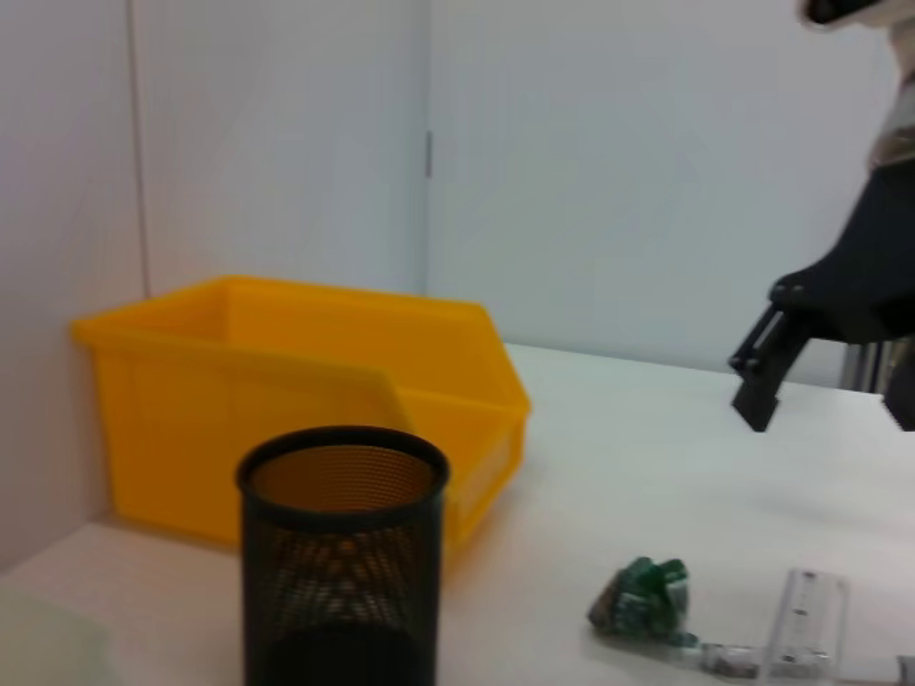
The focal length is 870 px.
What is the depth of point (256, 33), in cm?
58.5
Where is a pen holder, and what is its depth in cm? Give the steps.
Location: (345, 573)
Opposite edges: (242, 555), (441, 555)
Size in the image = 441 − 242 = 199 px
Real size ≈ 7.4 cm
Distance = focal length × real size / size in the image = 870 × 7.4 / 199 = 32.4 cm
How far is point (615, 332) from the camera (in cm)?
84.2
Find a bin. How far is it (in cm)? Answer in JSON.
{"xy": [288, 388], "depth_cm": 42.5}
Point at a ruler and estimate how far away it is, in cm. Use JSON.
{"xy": [801, 645], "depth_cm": 39.9}
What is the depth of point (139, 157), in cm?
49.8
